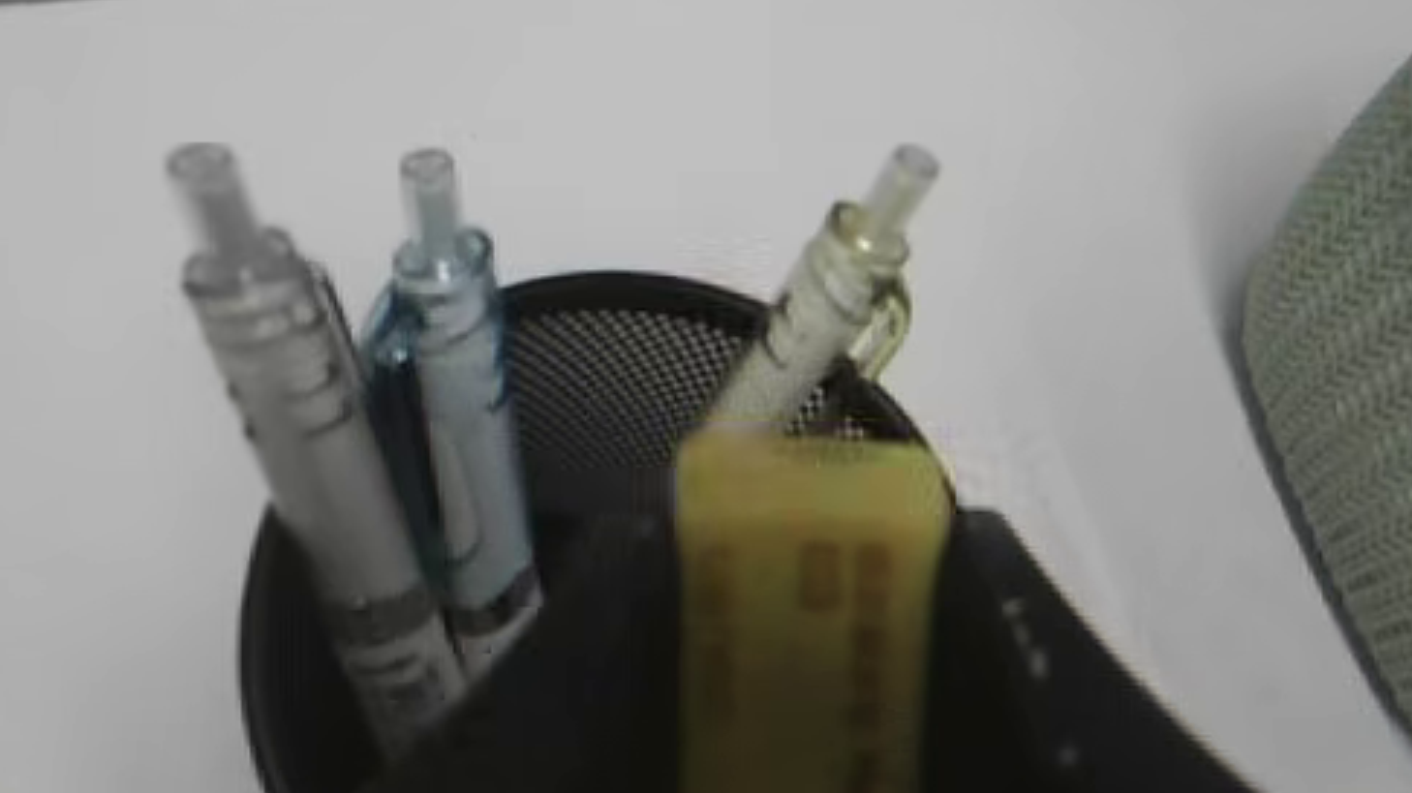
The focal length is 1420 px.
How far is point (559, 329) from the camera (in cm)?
17.7
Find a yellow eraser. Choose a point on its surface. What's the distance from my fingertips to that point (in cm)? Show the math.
Where the fingertips would meet: pixel (798, 602), depth ≈ 12.0 cm
Yellow eraser: pixel (806, 646), depth ≈ 10.6 cm
Ahead = object depth - fingertip depth = 10.6 - 12.0 = -1.4 cm
Right of the fingertips ≈ 0.0 cm
Down from the fingertips ≈ -0.1 cm
Straight-line distance = sqrt(ahead^2 + right^2 + down^2) = sqrt((-1.4)^2 + 0.0^2 + (-0.1)^2) = 1.4 cm
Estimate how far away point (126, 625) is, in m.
0.233
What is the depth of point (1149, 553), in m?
0.290
